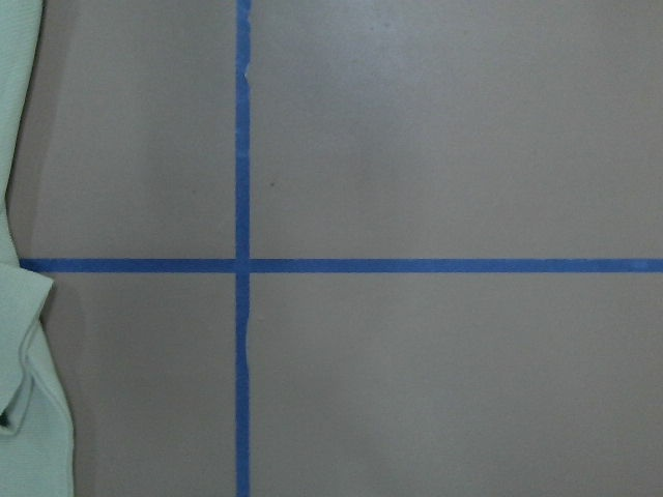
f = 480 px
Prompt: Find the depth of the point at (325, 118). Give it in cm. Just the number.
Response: 33

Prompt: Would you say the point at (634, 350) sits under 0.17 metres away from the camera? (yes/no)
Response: No.

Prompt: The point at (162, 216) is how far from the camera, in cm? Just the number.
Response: 33

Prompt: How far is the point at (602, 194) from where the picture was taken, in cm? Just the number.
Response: 34

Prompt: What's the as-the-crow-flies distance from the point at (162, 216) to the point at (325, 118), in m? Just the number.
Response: 0.13

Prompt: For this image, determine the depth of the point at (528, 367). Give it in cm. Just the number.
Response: 34

